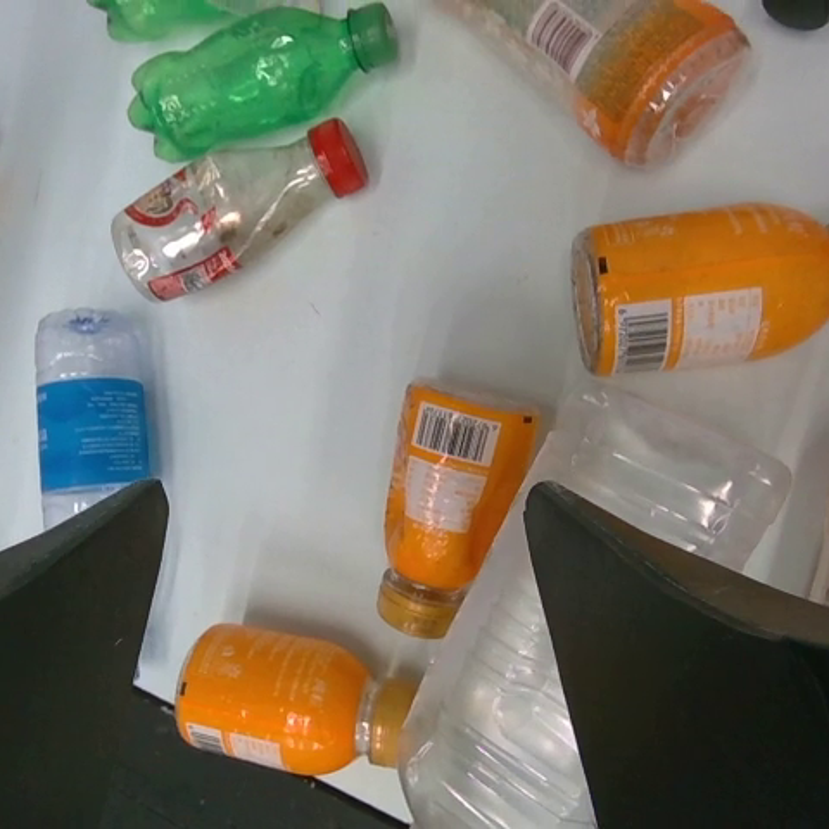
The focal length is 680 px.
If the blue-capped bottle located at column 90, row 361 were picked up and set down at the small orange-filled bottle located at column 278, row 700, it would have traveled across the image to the right.
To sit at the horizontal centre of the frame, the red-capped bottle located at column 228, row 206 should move right.
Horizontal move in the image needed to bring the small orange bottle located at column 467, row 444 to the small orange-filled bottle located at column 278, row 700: left.
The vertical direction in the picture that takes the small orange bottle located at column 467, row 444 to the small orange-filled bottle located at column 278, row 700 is down.
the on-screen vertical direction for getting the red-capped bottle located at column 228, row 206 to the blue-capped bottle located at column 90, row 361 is down
